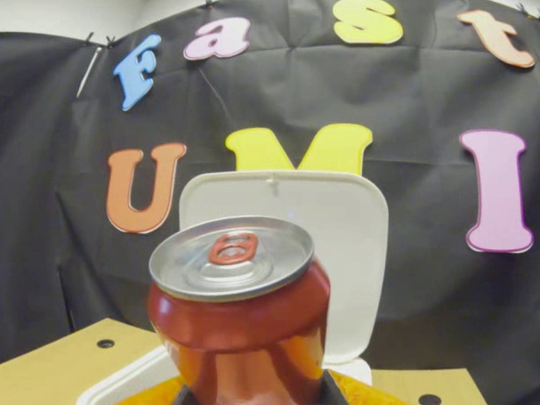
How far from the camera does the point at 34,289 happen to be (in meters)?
0.772

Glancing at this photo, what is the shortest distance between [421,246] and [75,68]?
4.906 ft

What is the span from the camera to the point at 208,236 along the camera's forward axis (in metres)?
0.104

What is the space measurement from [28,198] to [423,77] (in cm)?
134.1

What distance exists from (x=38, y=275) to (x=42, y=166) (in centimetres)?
49.3

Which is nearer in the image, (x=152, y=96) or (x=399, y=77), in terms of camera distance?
(x=399, y=77)

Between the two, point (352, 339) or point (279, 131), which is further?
point (279, 131)

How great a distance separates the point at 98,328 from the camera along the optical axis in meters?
0.721

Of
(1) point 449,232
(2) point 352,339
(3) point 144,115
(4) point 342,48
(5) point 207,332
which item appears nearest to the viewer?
(5) point 207,332

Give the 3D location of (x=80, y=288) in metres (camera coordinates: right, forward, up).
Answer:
(-0.711, 0.839, -0.331)

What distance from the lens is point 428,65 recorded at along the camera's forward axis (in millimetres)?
549

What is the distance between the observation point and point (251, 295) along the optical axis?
0.071 metres

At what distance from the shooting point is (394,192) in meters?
0.556

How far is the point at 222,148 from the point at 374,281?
583mm

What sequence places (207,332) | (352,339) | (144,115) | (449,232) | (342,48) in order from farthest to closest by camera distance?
1. (144,115)
2. (342,48)
3. (449,232)
4. (352,339)
5. (207,332)

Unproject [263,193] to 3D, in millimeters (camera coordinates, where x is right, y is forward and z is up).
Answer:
(-5, 242, 9)

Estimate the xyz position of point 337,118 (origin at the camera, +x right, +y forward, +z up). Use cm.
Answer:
(15.2, 61.4, 22.2)

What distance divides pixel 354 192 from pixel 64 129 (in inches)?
47.78

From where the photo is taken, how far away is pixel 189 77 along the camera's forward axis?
2.564 ft

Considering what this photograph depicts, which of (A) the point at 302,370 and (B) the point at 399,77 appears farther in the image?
(B) the point at 399,77

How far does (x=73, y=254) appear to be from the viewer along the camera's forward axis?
2.783 ft

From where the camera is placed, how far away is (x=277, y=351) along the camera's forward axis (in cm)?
7.1

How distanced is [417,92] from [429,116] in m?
0.076
